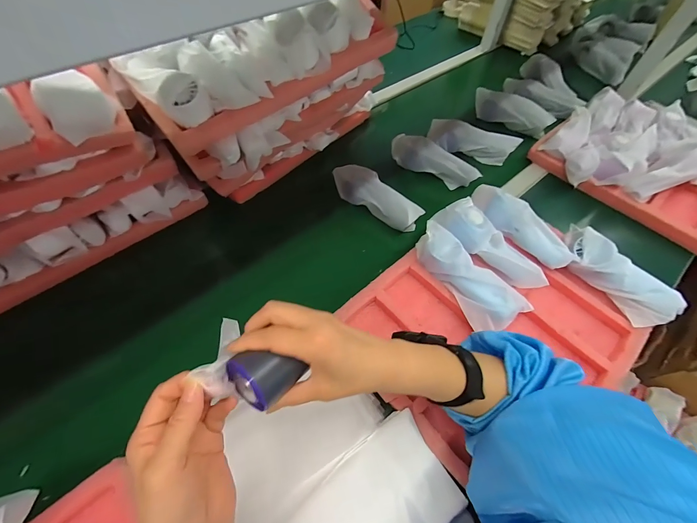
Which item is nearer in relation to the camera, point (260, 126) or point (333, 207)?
point (260, 126)

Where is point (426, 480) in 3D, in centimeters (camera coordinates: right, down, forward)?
(8.8, 24.9, 34.7)

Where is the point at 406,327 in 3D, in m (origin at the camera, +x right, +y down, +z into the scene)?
(0.086, 0.097, 0.449)

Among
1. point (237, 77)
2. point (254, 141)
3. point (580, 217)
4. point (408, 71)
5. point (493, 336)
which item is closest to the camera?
point (493, 336)

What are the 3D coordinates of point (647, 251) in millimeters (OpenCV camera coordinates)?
(580, -19, 592)

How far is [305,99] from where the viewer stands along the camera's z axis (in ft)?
1.86

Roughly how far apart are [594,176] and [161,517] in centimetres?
83.5

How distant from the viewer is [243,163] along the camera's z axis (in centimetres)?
57.7

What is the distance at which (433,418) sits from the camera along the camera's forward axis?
1.315ft

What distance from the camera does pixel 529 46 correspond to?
1.00 meters

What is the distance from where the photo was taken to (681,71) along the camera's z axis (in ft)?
3.22

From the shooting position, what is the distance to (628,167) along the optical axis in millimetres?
584

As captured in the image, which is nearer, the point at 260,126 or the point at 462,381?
the point at 462,381

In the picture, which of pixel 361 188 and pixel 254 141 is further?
pixel 361 188

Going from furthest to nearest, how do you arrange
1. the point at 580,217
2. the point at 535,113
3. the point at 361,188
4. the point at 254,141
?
1. the point at 535,113
2. the point at 580,217
3. the point at 361,188
4. the point at 254,141

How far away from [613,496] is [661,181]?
2.207 feet

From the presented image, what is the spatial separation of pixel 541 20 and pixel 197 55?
1.06 metres

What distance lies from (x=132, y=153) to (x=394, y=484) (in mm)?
568

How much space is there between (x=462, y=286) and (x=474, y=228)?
0.325 feet

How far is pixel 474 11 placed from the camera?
1046mm

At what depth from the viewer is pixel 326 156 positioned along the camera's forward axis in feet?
2.47

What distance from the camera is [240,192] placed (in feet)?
2.04

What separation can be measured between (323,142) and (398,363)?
1.790 feet
